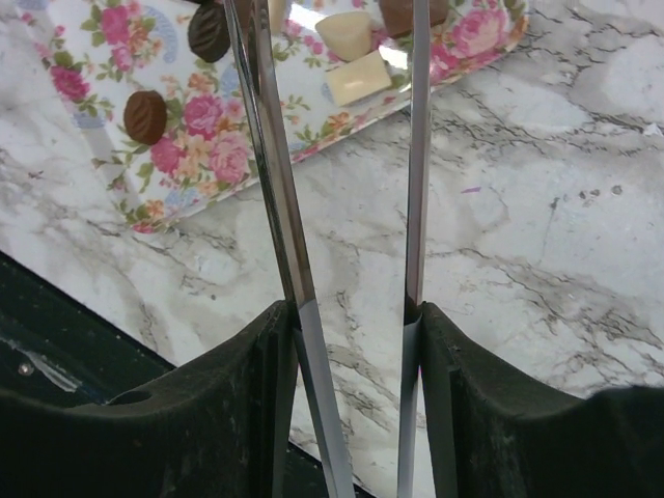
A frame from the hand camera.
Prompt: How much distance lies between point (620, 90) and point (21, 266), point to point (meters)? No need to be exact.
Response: Around 0.46 meters, point to point.

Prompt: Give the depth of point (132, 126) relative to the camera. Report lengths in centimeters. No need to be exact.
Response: The camera is 32 centimeters from point (132, 126).

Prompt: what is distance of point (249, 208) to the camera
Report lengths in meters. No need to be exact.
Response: Maybe 0.32 meters.

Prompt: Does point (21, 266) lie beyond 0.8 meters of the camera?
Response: No

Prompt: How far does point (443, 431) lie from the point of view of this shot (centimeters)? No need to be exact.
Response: I'd say 9 centimeters.

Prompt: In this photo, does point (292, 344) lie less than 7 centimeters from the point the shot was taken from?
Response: No

